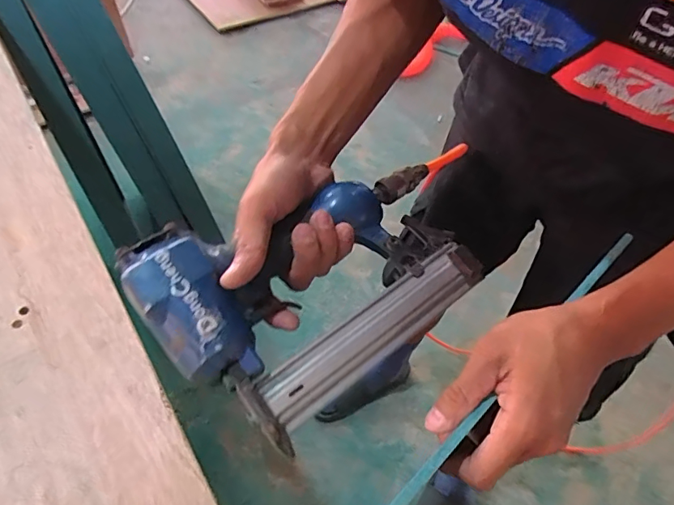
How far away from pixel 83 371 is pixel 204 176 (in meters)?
1.30

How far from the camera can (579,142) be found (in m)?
0.45

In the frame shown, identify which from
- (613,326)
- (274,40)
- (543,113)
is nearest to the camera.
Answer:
(613,326)

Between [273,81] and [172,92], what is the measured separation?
40.1 centimetres

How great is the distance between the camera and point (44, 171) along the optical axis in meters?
0.47

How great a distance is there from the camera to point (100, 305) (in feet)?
1.28

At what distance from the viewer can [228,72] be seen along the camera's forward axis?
6.036 ft

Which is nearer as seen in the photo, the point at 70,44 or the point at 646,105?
the point at 646,105

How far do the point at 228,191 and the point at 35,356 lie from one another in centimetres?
133.3

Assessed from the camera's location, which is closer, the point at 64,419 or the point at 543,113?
the point at 64,419

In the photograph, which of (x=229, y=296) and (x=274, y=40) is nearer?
(x=229, y=296)

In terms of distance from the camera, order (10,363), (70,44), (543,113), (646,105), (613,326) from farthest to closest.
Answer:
1. (70,44)
2. (543,113)
3. (10,363)
4. (613,326)
5. (646,105)

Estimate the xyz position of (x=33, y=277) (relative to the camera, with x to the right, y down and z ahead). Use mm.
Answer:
(-254, 21, 404)

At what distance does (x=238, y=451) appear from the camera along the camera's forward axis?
1083 mm

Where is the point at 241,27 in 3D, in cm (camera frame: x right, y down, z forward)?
(-40.6, -95.3, 204.1)

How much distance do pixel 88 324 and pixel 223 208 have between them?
1.27 metres

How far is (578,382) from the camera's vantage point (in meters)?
0.30

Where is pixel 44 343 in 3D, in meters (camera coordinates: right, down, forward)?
(-0.225, 0.070, 0.371)

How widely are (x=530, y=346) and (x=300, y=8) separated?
2.15m

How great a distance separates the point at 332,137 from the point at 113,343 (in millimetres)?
240

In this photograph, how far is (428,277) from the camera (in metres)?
0.37

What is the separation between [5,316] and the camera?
380 millimetres

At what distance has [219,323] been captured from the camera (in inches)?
12.23
